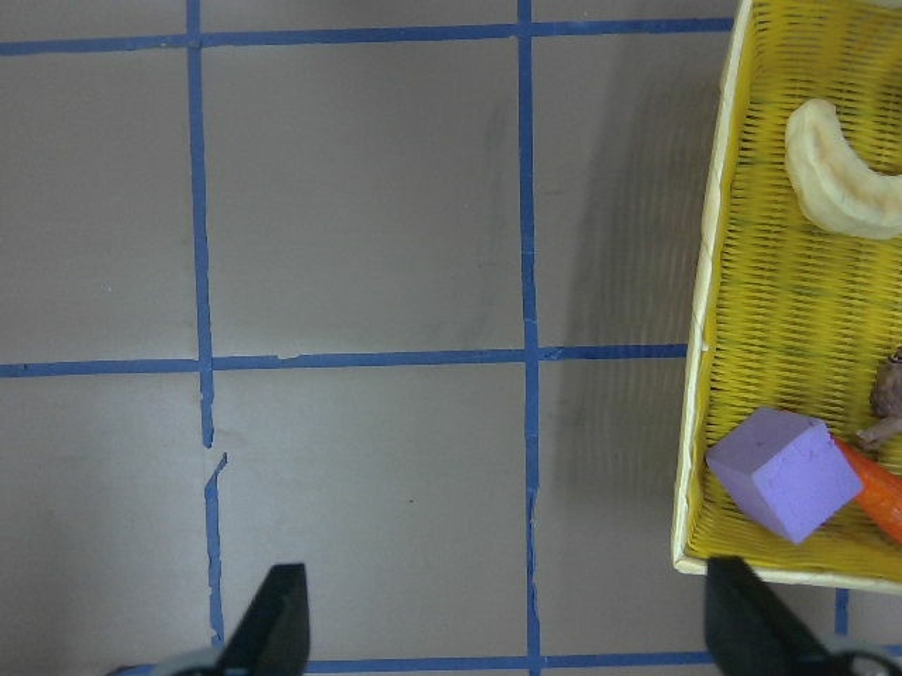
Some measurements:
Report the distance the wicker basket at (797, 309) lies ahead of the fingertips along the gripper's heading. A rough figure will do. 33 cm along the approach axis.
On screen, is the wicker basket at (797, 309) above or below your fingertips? In the picture, the wicker basket at (797, 309) is above the fingertips.
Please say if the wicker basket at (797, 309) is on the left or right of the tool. right
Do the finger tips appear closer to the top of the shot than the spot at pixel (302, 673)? Yes.
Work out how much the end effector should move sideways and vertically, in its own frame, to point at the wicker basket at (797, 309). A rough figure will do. It's 24 cm right and 5 cm up in the gripper's frame.
